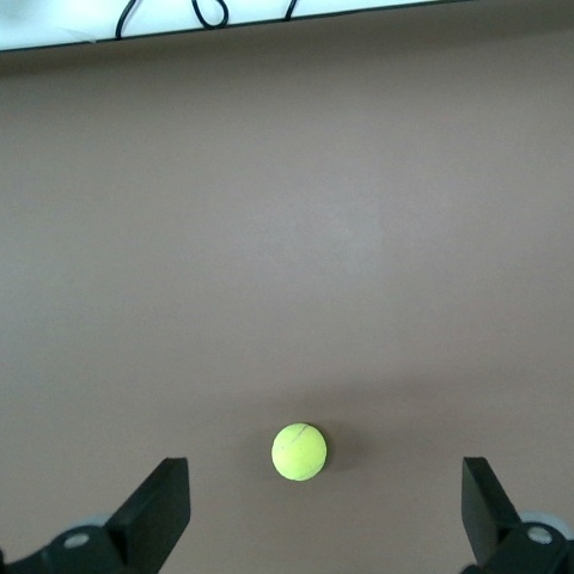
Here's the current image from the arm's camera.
Current distance from fingertips to the tennis ball located at (298, 445)? In inches, please.
Answer:
16.2
